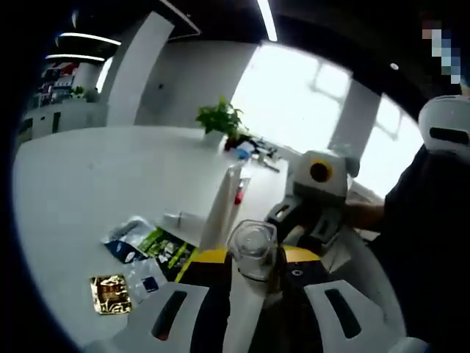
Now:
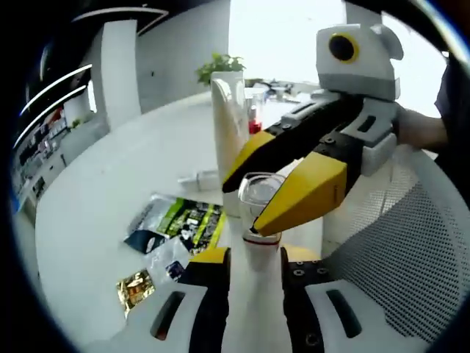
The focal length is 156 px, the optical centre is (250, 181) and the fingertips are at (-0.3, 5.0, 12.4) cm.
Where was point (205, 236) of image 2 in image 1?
[178, 265]
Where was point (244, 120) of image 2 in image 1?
[234, 194]
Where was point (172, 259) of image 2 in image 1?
[148, 274]
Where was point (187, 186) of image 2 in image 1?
[168, 219]
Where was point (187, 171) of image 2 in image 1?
[172, 208]
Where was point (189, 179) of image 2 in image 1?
[173, 215]
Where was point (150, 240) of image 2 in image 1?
[130, 253]
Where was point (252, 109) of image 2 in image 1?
[240, 187]
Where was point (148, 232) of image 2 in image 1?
[129, 246]
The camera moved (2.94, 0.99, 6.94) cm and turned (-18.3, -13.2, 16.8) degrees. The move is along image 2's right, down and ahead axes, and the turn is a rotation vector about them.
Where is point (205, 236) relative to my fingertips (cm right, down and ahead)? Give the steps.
Match in image 1: (178, 265)
Lens distortion: too large to triangulate
Depth ≈ 19.3 cm
Right of the camera ≈ -5.9 cm
Down from the camera ≈ 7.4 cm
From the fingertips = (right, down, depth) − fingertips = (-5.9, 7.4, 19.3) − (-0.3, 5.0, 12.4) = (-5.6, 2.4, 6.9) cm
Would closing now pinch that exact spot? no
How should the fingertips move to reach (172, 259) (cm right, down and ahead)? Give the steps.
Match in image 1: (148, 274)
Lens distortion: too large to triangulate
Depth ≈ 16.1 cm
Right of the camera ≈ -9.7 cm
Down from the camera ≈ 9.8 cm
From the fingertips = (right, down, depth) − fingertips = (-9.7, 9.8, 16.1) − (-0.3, 5.0, 12.4) = (-9.4, 4.8, 3.7) cm
Would closing now pinch that exact spot? no
